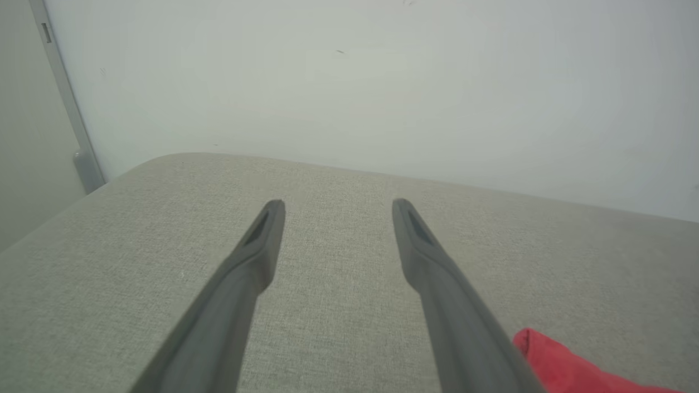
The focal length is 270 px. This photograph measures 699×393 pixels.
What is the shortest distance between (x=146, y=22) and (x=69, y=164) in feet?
1.388

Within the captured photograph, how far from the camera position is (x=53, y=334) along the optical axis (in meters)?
0.183

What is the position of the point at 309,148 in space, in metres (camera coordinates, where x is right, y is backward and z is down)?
(-0.092, -0.623, -0.112)

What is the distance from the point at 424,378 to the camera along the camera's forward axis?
0.612ft

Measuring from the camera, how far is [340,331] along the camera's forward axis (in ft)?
0.681

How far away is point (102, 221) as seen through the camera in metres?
0.290

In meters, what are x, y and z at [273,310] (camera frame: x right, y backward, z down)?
(-0.060, -0.216, 0.090)

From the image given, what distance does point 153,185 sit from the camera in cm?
35.8

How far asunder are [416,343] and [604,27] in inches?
24.17

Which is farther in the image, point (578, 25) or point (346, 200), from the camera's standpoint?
point (578, 25)

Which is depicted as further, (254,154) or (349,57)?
(254,154)

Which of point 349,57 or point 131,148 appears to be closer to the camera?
point 349,57

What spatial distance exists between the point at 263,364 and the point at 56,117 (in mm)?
808

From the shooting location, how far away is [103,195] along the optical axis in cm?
33.7

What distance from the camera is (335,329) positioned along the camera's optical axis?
20.8 cm

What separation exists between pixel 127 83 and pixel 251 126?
0.972ft

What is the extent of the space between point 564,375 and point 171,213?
376 mm

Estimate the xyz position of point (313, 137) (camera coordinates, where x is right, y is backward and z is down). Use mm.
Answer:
(-82, -609, -132)

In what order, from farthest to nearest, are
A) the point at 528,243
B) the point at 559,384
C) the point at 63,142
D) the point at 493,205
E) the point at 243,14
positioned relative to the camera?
the point at 63,142 → the point at 243,14 → the point at 493,205 → the point at 528,243 → the point at 559,384

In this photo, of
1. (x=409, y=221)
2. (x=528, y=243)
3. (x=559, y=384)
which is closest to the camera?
(x=409, y=221)

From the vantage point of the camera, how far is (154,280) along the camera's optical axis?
22.9 centimetres

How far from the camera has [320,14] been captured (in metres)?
0.478

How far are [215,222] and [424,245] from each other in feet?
0.897
